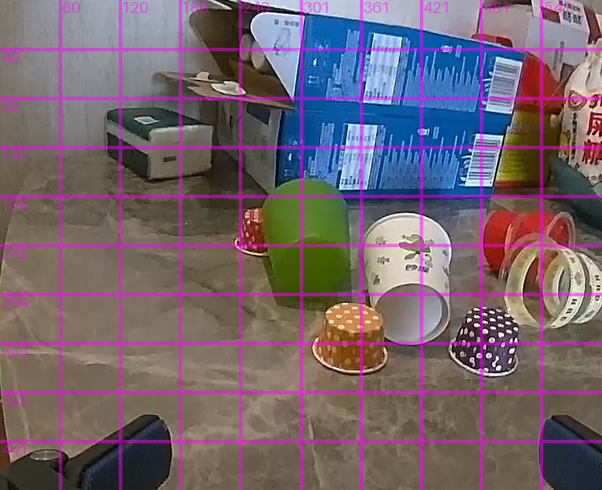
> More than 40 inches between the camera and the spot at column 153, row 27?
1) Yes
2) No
2)
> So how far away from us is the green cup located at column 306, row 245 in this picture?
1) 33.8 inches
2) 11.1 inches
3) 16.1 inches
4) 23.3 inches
3)
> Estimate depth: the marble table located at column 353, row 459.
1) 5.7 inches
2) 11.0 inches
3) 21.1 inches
2)
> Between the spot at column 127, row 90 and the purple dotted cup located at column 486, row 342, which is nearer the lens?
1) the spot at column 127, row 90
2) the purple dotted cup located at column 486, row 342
2)
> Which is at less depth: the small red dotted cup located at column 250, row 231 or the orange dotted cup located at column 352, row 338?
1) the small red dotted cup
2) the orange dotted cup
2)
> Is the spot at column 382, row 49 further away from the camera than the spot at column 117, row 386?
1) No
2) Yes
2)
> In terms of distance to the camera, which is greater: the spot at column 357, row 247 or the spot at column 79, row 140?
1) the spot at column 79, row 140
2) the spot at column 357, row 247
1)
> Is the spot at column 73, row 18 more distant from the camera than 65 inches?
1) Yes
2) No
2)
